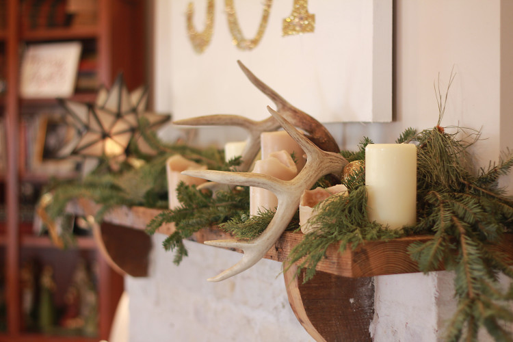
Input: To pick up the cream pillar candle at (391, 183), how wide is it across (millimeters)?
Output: About 91 mm across.
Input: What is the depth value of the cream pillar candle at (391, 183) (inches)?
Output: Its depth is about 56.4 in.
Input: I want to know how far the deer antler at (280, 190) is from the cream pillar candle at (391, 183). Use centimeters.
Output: It comes to 20.1 cm.
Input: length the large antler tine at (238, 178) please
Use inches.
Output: Roughly 7.4 in.
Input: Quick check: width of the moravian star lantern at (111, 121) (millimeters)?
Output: roughly 270 mm
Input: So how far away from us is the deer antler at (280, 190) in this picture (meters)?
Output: Close to 1.459 m.
